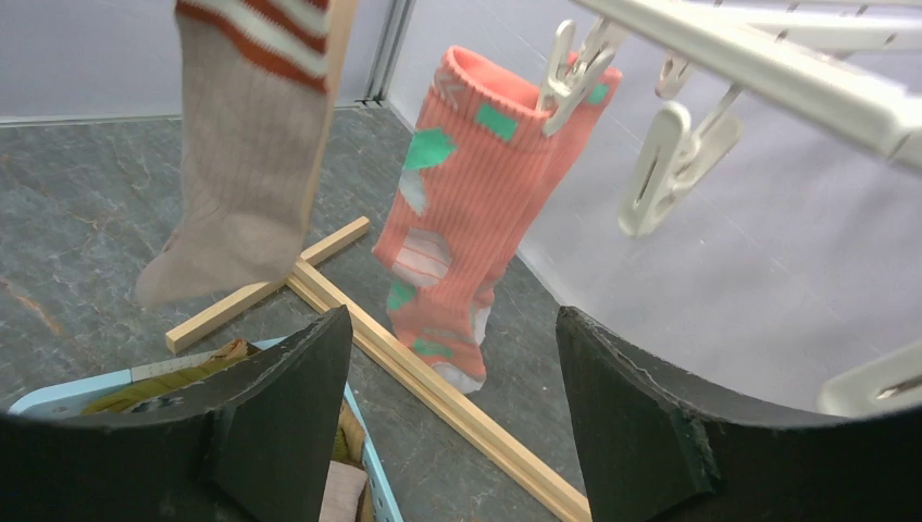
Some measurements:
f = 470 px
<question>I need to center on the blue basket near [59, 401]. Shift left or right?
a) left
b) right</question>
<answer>a) left</answer>
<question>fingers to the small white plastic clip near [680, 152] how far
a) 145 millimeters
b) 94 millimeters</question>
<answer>b) 94 millimeters</answer>
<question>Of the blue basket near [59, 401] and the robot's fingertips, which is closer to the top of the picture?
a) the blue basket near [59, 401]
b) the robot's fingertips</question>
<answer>b) the robot's fingertips</answer>
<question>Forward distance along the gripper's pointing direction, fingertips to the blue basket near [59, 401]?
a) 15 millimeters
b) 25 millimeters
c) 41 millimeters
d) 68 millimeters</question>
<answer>c) 41 millimeters</answer>
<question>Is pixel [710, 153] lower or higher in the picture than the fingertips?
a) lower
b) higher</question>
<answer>b) higher</answer>
